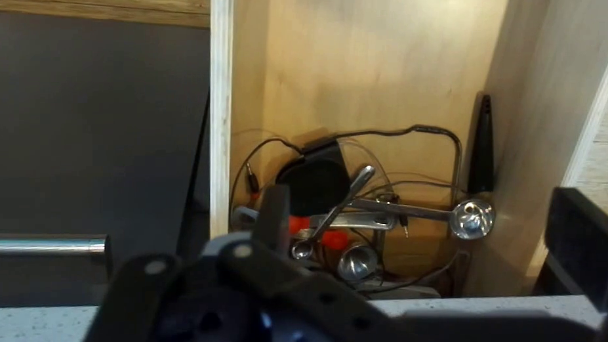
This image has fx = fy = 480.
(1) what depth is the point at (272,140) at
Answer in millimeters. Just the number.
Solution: 401
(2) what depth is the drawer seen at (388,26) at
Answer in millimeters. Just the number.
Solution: 364
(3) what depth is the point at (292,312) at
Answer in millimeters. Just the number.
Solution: 90
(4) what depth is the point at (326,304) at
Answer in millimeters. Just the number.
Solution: 90
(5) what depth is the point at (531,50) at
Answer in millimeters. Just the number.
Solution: 385
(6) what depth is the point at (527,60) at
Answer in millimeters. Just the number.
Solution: 390
